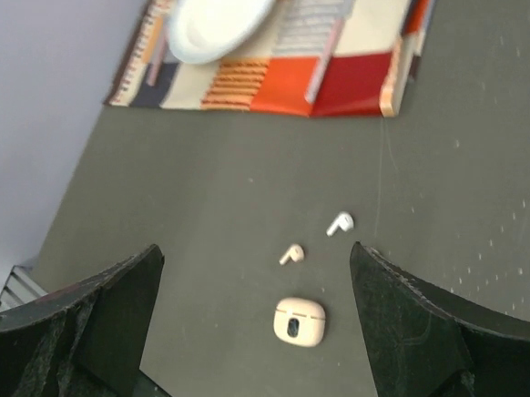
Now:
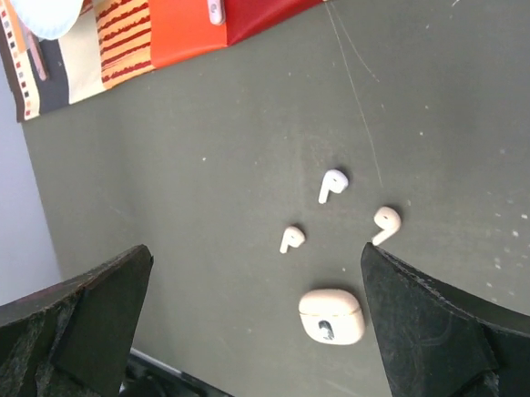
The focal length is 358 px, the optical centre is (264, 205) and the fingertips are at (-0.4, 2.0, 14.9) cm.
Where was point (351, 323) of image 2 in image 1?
[316, 327]
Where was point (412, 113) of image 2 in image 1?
[411, 196]
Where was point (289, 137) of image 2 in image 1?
[322, 185]
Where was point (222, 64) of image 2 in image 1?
[298, 126]
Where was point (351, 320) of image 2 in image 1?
[317, 324]
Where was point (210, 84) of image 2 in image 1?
[283, 134]
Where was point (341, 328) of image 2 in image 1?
[307, 328]
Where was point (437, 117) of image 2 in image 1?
[426, 204]
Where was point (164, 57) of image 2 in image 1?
[259, 106]
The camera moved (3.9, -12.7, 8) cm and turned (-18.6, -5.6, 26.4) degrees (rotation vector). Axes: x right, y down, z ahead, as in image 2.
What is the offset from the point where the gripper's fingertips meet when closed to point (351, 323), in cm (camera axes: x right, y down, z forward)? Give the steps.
Same point in image 1: (316, 327)
Lens distortion: small
Without the rotation = (316, 327) rotated by (18.6, 5.6, -26.4) degrees = (371, 169)
Disparity in y = 169 - 323 = -154 px
Pixels from centre = 169 - 205 = -36 px
Depth = (focal length * move down - pixels from centre * move ahead) / disparity = (358 * (-12.7) - (-36) * 8) / (-154) = (-4546.6 - (-288)) / (-154) = -4258.6 / (-154) = 27.7 cm
Right of the camera = (x - centre x) * depth / focal length = (351 - 264) * 27.7 / 358 = 6.7 cm
Down from the camera = (y - centre y) * depth / focal length = (323 - 205) * 27.7 / 358 = 9.1 cm
From the fingertips = (right, down, depth) - fingertips = (6.7, 9.1, 27.7) - (-0.4, 2.0, 14.9) = (7.1, 7.1, 12.8) cm
Between the fingers? no
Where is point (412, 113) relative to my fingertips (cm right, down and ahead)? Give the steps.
Same point in image 1: (411, 196)
Lens distortion: small
Without the rotation = (411, 196) rotated by (18.6, 5.6, -26.4) degrees = (418, -10)
Disparity in y = -10 - 113 = -123 px
Pixels from centre = -10 - 205 = -215 px
Depth = (focal length * move down - pixels from centre * move ahead) / disparity = (358 * (-12.7) - (-215) * 8) / (-123) = (-4546.6 - (-1720)) / (-123) = -2826.6 / (-123) = 23.0 cm
Right of the camera = (x - centre x) * depth / focal length = (412 - 264) * 23.0 / 358 = 9.5 cm
Down from the camera = (y - centre y) * depth / focal length = (113 - 205) * 23.0 / 358 = -5.9 cm
From the fingertips = (right, down, depth) - fingertips = (9.5, -5.9, 23.0) - (-0.4, 2.0, 14.9) = (9.9, -7.9, 8.1) cm
Between the fingers? no
